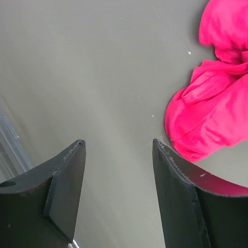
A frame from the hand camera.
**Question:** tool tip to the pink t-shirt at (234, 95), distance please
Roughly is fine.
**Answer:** about 0.29 m

